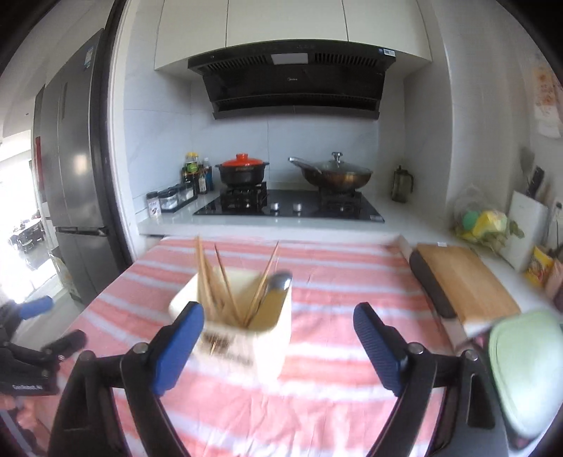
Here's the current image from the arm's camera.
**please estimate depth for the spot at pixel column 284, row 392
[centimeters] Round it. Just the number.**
27

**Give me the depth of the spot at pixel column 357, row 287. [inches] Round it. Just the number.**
19

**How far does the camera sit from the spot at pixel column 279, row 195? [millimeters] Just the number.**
1055

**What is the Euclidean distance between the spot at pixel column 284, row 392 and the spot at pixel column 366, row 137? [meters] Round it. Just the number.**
1.19

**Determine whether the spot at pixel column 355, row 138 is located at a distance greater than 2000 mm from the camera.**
No

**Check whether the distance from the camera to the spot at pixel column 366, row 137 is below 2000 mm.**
Yes

